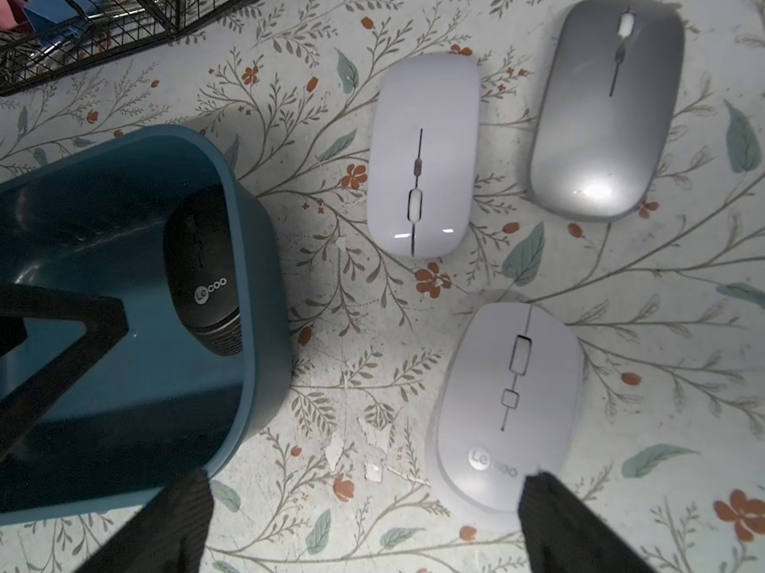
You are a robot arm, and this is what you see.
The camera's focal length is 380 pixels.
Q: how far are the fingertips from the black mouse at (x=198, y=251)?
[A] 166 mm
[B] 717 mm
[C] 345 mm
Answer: [A] 166 mm
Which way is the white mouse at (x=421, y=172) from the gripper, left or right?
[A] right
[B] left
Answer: [A] right
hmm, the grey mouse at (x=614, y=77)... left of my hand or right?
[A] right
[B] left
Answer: [A] right
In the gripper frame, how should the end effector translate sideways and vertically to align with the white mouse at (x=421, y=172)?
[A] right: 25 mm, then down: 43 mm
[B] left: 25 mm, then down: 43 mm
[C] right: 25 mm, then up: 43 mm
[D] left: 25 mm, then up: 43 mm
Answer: [C] right: 25 mm, then up: 43 mm
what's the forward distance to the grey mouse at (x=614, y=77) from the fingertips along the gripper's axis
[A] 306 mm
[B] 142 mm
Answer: [B] 142 mm
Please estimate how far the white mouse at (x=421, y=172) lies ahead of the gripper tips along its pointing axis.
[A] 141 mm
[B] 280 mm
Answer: [A] 141 mm
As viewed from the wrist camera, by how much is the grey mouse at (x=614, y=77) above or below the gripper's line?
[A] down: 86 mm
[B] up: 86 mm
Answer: [B] up: 86 mm
